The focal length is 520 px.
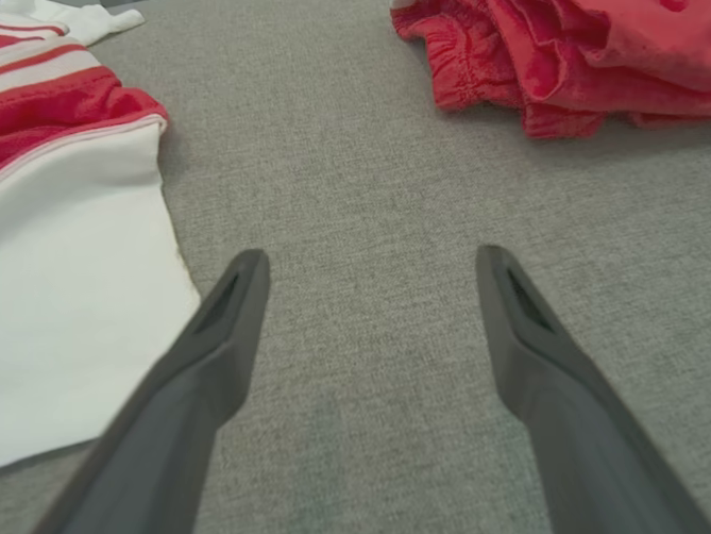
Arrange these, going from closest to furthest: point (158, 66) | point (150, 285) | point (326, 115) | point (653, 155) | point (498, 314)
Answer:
point (498, 314) < point (150, 285) < point (653, 155) < point (326, 115) < point (158, 66)

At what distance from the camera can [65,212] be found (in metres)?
0.182

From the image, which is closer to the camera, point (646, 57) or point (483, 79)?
point (646, 57)

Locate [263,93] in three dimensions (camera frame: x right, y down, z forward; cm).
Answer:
(-4.2, -7.9, 23.2)

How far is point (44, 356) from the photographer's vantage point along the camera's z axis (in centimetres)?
15.2

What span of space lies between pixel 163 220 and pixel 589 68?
0.496 feet

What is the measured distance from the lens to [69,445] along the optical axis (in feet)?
0.453

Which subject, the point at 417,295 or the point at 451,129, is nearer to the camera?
the point at 417,295

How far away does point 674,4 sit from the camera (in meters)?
0.205

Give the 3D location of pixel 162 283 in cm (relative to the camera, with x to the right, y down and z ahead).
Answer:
(-6.0, 0.5, 16.4)

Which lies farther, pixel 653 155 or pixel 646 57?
pixel 653 155

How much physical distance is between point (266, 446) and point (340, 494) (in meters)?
0.022

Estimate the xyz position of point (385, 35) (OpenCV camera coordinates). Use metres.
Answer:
(0.015, -0.120, 0.262)

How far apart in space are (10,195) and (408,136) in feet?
0.474

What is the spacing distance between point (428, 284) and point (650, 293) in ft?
0.217

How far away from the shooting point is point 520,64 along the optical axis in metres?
0.174

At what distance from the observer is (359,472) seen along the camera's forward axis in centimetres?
13.2

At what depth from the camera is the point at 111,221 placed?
180mm

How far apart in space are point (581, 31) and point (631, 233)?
0.068m

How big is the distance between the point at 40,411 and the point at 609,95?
0.197 meters

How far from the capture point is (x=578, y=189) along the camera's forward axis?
0.183 metres

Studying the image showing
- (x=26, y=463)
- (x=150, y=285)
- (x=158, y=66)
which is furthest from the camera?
(x=158, y=66)

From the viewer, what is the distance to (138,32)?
11.54 inches
